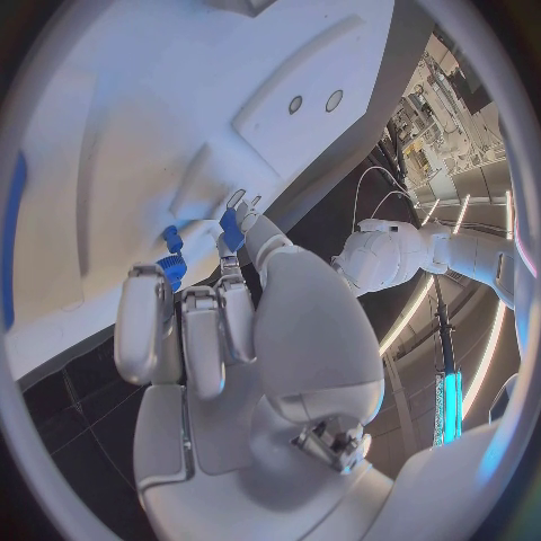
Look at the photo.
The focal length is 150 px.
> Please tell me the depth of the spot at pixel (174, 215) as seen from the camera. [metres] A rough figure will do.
~0.10 metres
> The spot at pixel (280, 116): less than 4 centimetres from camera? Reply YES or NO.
NO
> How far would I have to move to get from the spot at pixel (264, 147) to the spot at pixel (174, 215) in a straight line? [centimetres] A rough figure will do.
~8 centimetres
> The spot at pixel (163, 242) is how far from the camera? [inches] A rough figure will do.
~5 inches
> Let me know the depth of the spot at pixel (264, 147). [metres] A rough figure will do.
~0.10 metres
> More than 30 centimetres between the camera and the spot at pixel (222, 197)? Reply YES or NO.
NO
